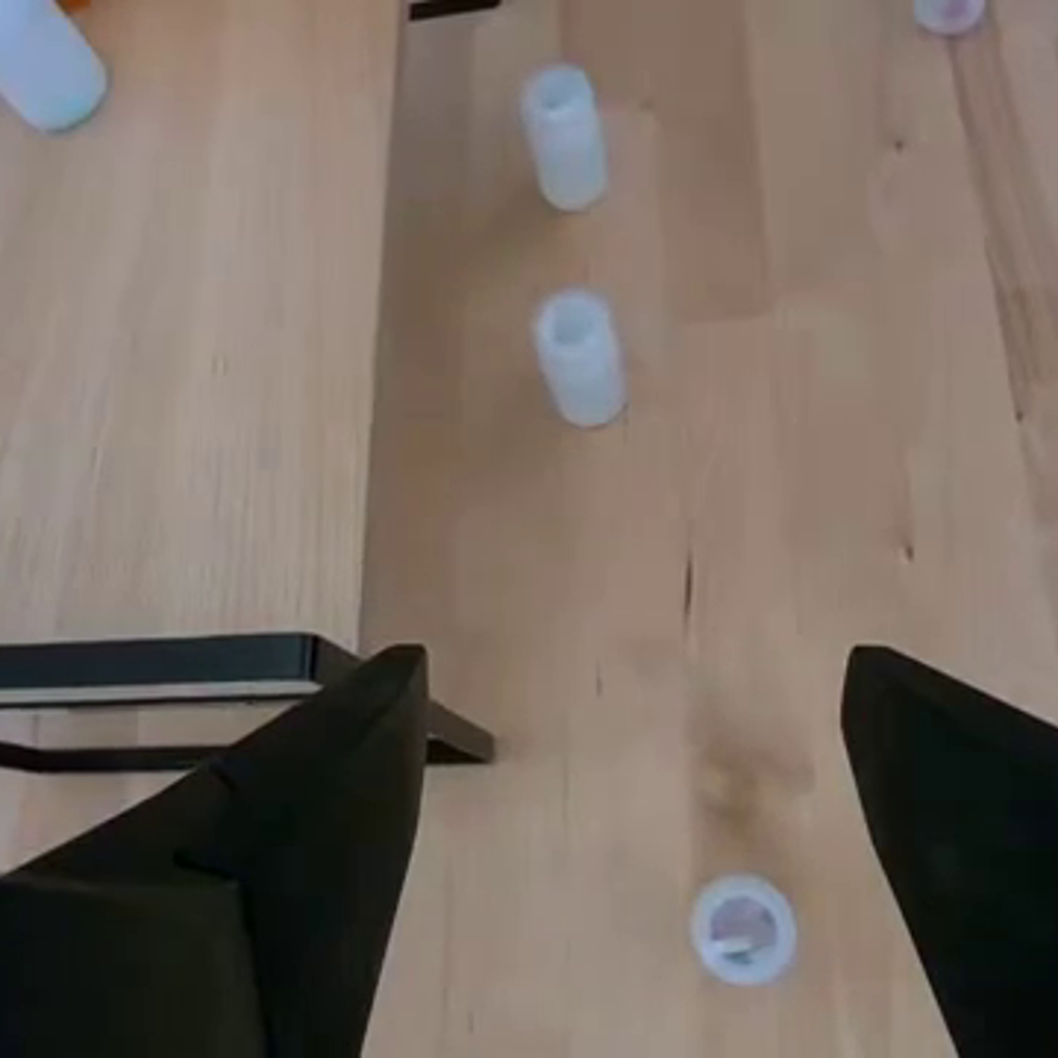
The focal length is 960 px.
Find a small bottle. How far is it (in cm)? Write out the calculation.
Position in the image: (559, 98)
Endpoints: (550, 69), (581, 210)
Span in pixels = √((581 - 550)² + (210 - 69)²) = 144 px
Actual span ≈ 6.4 cm
Depth = focal length · actual span / span in pixels = 960 · 6.4 / 144 = 42.7 cm
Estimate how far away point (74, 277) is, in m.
0.297
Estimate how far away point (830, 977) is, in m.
0.330
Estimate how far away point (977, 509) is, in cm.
37.7
